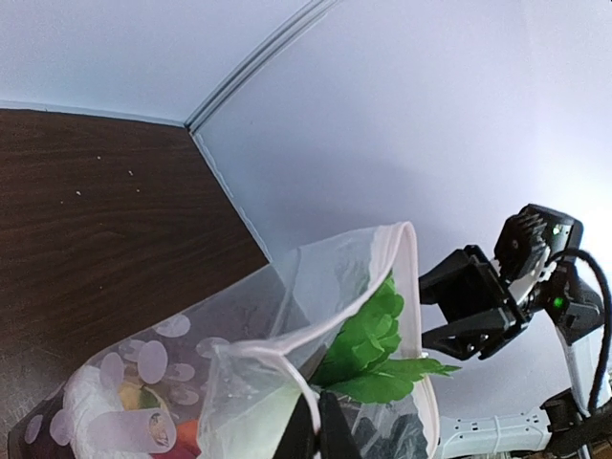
Operator: quick check: point (452,51) or point (554,426) closer to cam? Answer in a sentence.
Robot: In this photo, of point (452,51) and point (554,426), the one closer to the camera is point (554,426).
Operator: Find the distance between point (135,83) and the camera. Tell me briefly.
Robot: The range from the camera to point (135,83) is 472 mm.
Operator: Does the camera see point (360,89) at a greater distance than point (72,25)? Write 1 for yes and 0 for no.
Robot: 1
Operator: Estimate depth: point (81,15). Answer in a sentence.
Robot: Judging by eye, point (81,15) is 282 mm from the camera.
Operator: Find the distance between point (570,230) and point (360,89). Answer in a sentence.
Robot: The real-world distance between point (570,230) and point (360,89) is approximately 458 mm.
